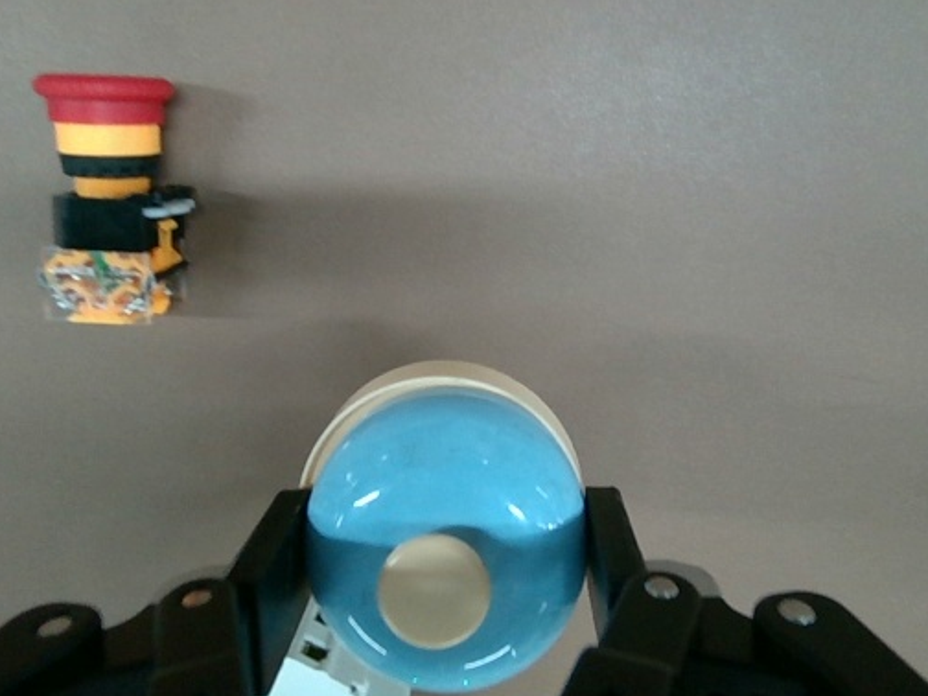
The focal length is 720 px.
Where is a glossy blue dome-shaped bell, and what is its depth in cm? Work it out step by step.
Location: (446, 501)
Edges: (309, 534), (583, 519)
Apparent size = √((583 − 309)² + (534 − 519)²) = 274 px
Actual size ≈ 5.3 cm
Depth = focal length × actual size ÷ apparent size = 720 × 5.3 ÷ 274 = 13.9 cm
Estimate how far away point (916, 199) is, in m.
0.24
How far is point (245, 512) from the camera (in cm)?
26.0
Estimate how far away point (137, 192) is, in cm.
22.1
